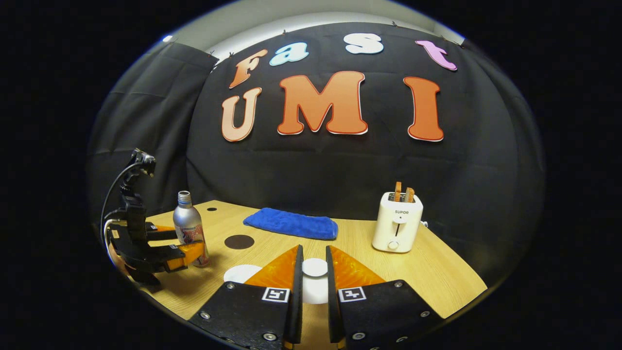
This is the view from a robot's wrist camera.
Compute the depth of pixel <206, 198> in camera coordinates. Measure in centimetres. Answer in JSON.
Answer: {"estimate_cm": 79}
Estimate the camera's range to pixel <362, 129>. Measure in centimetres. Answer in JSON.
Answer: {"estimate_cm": 48}
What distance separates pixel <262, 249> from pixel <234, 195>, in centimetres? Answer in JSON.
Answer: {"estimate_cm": 46}
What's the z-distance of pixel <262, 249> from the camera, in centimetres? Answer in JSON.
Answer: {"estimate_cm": 37}
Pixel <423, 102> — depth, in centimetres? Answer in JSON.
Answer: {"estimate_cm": 37}
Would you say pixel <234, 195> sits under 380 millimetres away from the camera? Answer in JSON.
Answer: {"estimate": false}
